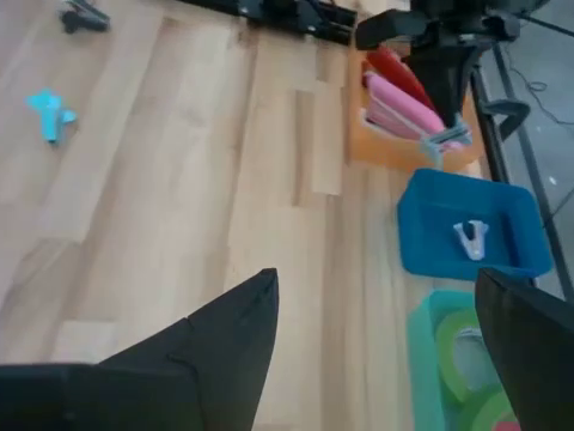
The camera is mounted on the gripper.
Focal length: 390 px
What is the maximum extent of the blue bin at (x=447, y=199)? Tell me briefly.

Around 7.7 inches long.

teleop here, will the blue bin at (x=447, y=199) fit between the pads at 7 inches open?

Yes.

